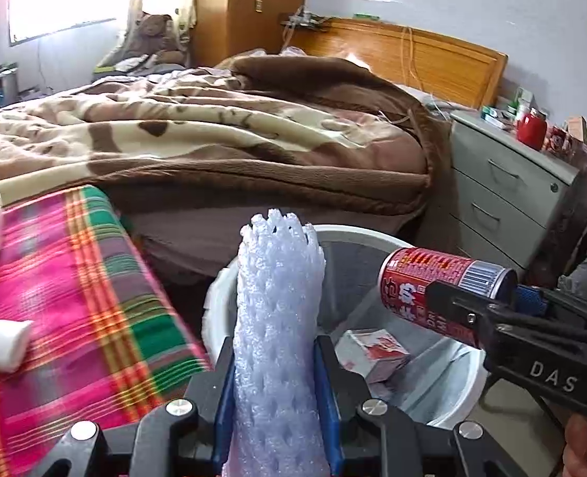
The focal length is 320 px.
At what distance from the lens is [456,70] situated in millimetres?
1054

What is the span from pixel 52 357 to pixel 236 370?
7.40 inches

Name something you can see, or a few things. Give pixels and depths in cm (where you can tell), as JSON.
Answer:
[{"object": "white foam net sleeve", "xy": [280, 353]}, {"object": "plaid cloth", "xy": [81, 301], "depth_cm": 22.8}, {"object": "small red-and-white carton", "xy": [375, 353], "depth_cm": 30.1}, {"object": "brown blanket", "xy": [186, 139], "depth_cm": 63.4}]

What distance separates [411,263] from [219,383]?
14.4cm

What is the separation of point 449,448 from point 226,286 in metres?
0.223

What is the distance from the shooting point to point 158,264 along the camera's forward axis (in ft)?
1.636

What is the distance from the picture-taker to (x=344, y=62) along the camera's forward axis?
0.995 meters

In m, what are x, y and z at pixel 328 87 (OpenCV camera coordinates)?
(0.125, -0.531, 1.043)

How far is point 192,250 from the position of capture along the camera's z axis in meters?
0.520

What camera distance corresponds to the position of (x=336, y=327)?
40.8cm

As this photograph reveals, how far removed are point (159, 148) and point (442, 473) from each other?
2.278 ft

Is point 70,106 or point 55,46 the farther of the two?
point 55,46

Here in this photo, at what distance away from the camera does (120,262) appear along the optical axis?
0.895ft

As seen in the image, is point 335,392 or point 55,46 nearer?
point 335,392

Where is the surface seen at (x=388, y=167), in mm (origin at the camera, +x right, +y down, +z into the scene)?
(229, -173, 748)

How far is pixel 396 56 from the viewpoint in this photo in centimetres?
127.4

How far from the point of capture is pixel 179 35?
2.057m

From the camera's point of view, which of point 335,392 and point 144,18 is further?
point 144,18
